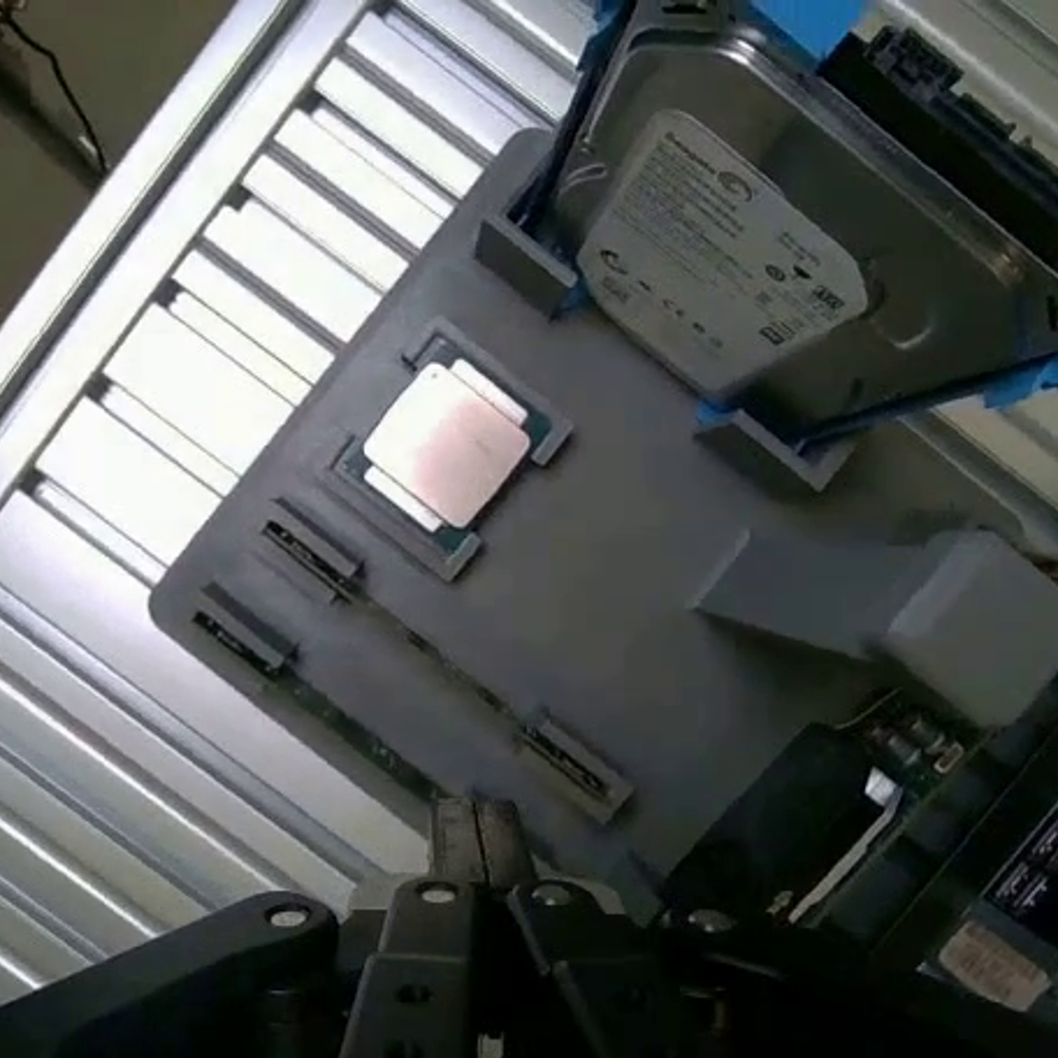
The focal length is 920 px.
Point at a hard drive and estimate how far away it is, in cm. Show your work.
Location: (729, 221)
Endpoints: (615, 53), (996, 371)
Size in pixels = √((996 − 615)² + (371 − 53)²) = 496 px
Actual size ≈ 9.9 cm
Distance = focal length × actual size ÷ size in pixels = 920 × 9.9 ÷ 496 = 18.4 cm
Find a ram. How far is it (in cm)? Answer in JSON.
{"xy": [479, 692], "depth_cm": 30.3}
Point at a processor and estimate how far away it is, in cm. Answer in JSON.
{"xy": [455, 444], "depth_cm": 28.8}
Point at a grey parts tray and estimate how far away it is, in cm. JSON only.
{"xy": [660, 544], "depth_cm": 30.2}
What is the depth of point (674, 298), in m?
0.25
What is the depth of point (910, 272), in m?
0.17
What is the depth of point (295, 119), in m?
0.31
